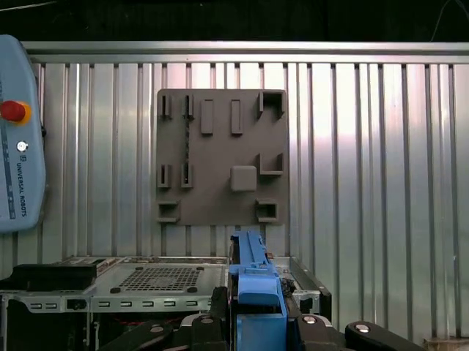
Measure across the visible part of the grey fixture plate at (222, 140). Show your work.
Real span ≈ 21.5 cm
Edge pixels: (222, 89), (222, 224)
Span in pixels = 224 − 89 = 135 px
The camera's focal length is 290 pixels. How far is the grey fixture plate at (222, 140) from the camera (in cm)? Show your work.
Distance = focal length × real span / span in pixels = 290 × 21.5 / 135 = 46.2 cm
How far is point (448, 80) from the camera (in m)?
0.479
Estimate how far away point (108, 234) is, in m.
0.458
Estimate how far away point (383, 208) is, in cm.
46.9
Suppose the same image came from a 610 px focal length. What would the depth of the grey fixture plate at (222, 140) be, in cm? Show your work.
Distance = focal length × real span / span in pixels = 610 × 21.5 / 135 = 97.1 cm
